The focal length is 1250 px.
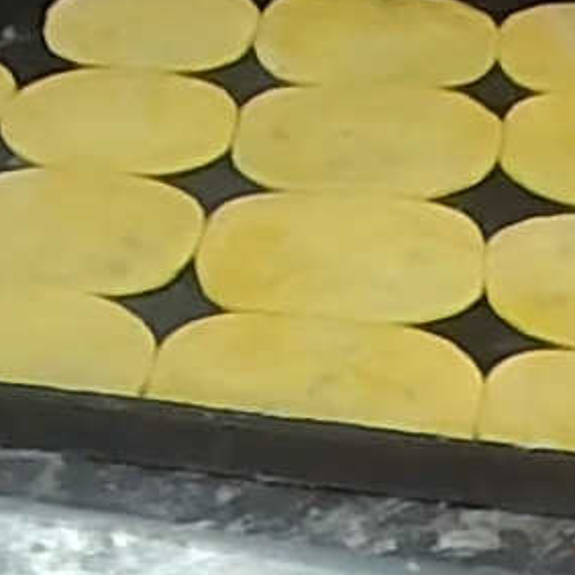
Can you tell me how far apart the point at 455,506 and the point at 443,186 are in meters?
0.215

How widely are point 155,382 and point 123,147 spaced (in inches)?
7.27

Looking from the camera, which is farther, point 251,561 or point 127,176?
point 127,176

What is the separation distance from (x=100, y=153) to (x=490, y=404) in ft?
0.860

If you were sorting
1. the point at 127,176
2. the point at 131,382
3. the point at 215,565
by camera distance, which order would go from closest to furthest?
1. the point at 215,565
2. the point at 131,382
3. the point at 127,176

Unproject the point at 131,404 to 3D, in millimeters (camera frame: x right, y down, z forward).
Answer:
(-63, 47, 503)

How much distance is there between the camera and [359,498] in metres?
0.522

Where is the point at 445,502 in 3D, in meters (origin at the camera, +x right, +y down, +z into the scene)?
(0.066, 0.090, 0.521)

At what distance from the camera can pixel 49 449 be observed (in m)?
0.532

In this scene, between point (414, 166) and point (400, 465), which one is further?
point (414, 166)

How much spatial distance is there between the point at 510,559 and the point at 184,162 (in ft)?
0.968

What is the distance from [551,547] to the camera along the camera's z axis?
50.6 centimetres

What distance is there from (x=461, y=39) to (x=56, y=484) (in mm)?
384

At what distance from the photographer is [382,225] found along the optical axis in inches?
25.64

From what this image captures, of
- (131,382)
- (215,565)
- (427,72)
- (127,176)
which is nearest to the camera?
(215,565)

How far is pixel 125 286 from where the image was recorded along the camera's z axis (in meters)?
0.612

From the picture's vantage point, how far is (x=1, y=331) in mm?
581

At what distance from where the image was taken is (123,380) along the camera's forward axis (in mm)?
554

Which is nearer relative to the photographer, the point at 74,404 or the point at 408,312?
the point at 74,404

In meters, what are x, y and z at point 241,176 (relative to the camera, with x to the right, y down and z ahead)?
(-0.025, -0.059, 0.680)

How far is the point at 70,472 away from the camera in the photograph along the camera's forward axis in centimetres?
52.6

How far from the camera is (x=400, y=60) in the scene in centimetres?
75.5

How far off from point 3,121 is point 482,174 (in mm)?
265
